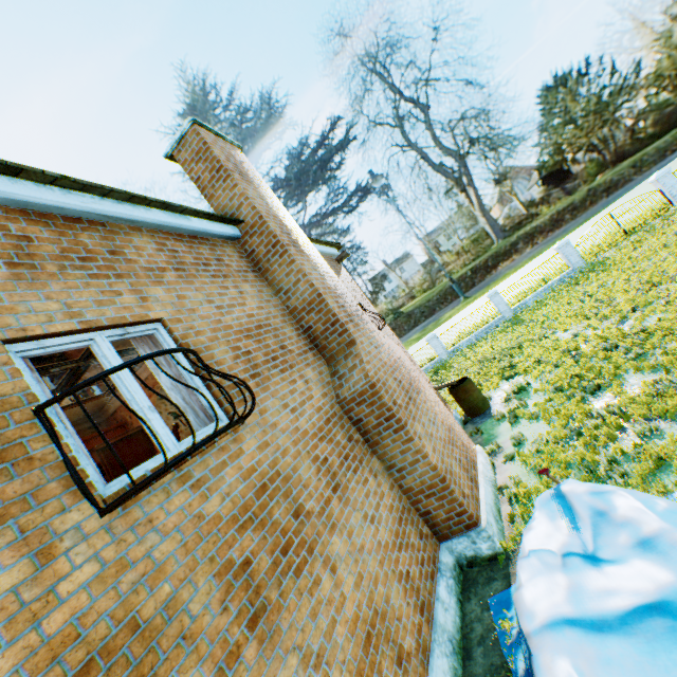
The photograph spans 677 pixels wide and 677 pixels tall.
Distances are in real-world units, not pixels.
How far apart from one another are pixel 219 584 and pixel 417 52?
76510mm

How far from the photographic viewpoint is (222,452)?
4.12 m

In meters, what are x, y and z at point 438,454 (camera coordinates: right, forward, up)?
(2.01, 6.81, -2.33)

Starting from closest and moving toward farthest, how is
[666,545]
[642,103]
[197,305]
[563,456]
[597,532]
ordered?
[666,545], [597,532], [197,305], [563,456], [642,103]

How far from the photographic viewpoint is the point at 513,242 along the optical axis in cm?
7000

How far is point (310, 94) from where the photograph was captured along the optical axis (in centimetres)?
6481

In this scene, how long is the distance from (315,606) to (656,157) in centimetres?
7549

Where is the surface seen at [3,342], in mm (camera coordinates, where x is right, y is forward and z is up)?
(-3153, 3188, -35)

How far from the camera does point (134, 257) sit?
16.5 feet

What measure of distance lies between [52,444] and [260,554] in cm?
232

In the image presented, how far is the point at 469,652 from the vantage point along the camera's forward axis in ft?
16.2

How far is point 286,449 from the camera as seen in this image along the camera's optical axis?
4.97 metres

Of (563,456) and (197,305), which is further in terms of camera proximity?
(563,456)

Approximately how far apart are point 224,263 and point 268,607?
567cm

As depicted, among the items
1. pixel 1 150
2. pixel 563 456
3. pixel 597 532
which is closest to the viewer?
pixel 597 532

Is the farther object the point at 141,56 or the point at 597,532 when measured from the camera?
the point at 141,56

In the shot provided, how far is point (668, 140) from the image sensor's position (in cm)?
5022

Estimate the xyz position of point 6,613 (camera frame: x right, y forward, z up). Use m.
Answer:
(-2.12, 2.16, -1.75)

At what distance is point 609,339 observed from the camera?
1071cm

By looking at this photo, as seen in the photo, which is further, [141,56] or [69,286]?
[141,56]

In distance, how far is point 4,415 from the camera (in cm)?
276

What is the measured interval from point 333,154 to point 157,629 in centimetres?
8072

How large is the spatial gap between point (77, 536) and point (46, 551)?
204mm
